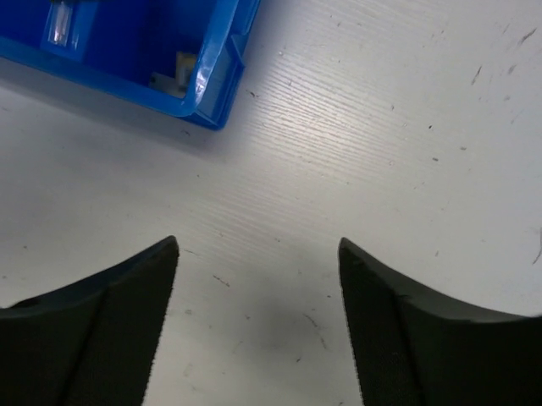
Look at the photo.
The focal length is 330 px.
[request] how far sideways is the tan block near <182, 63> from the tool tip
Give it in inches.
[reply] With respect to the gripper tips, the lateral displacement of the tan block near <182, 63> is 2.4 in to the left.
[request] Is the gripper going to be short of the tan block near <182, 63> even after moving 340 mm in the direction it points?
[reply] no
